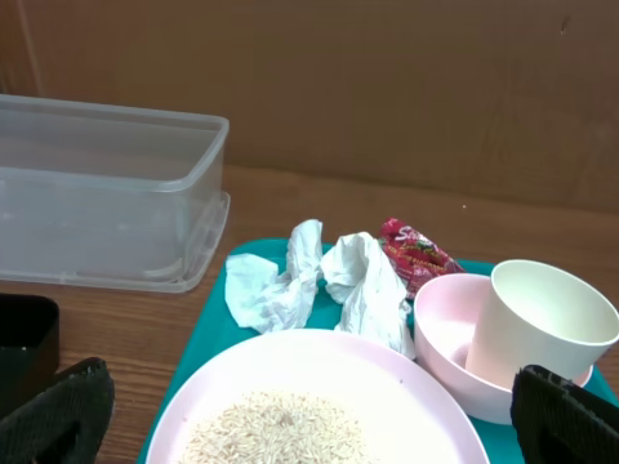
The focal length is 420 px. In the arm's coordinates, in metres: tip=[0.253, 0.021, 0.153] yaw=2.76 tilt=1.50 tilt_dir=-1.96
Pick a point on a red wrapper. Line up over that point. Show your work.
Red wrapper: pixel (421, 262)
Going straight down, the gripper lands: below the image
Gap right in the image ≈ 0.108 m
Gap up in the image ≈ 0.247 m
Image right, in the arm's axes = (cos(yaw), sin(yaw)) = (cos(2.76), sin(2.76)) = (-0.928, 0.372)
Image up, in the arm's axes = (-sin(yaw), cos(yaw)) = (-0.372, -0.928)
Move = gap right × image right + gap up × image up = 0.108 × (-0.928, 0.372) + 0.247 × (-0.372, -0.928) = (-0.192, -0.189) m
New position = tip + move = (0.253, 0.021) + (-0.192, -0.189) = (0.061, -0.168) m
Length of the move = √((-0.192)² + (-0.189)²) = 0.269 m
Already lined up (within 0.02 m)? 0.269 ≥ 0.02, so no
